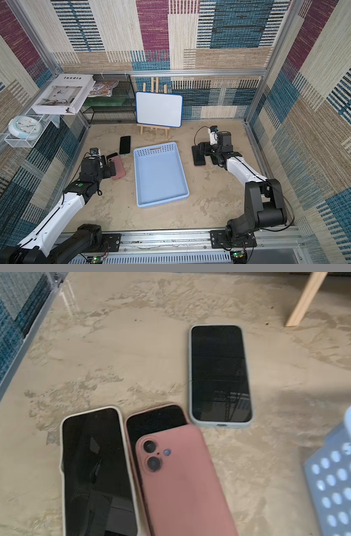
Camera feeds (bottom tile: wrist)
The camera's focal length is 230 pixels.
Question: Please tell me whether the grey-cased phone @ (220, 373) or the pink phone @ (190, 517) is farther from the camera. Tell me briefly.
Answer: The grey-cased phone sits farther back.

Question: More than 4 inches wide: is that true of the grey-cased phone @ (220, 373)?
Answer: Nope.

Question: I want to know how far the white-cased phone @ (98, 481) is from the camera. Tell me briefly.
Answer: 9.7 inches from the camera.

